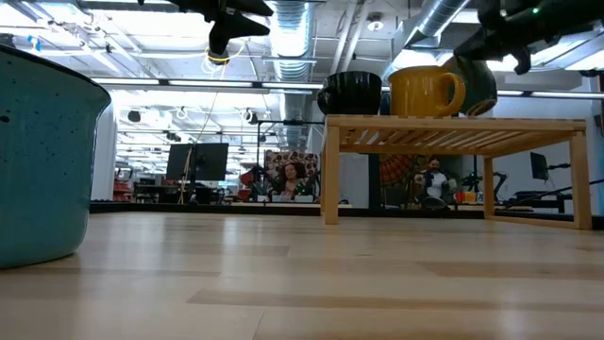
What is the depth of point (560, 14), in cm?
45.1
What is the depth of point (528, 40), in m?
0.50
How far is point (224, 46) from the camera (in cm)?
58.3
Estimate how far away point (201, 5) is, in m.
0.49
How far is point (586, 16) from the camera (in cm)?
43.8
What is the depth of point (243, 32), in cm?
52.9
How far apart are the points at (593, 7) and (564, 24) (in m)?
0.03
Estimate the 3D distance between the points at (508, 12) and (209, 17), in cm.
49.1
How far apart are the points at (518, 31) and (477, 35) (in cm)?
6.9
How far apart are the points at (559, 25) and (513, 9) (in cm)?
7.2
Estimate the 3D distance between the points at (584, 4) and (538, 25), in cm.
5.4
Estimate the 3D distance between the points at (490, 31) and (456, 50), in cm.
9.5
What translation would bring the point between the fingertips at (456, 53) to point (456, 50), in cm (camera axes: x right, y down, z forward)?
-0.5, -0.2, -1.0
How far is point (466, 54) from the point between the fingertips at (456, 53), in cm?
1.9
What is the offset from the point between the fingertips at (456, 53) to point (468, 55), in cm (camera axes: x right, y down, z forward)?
1.6, 0.9, -1.5
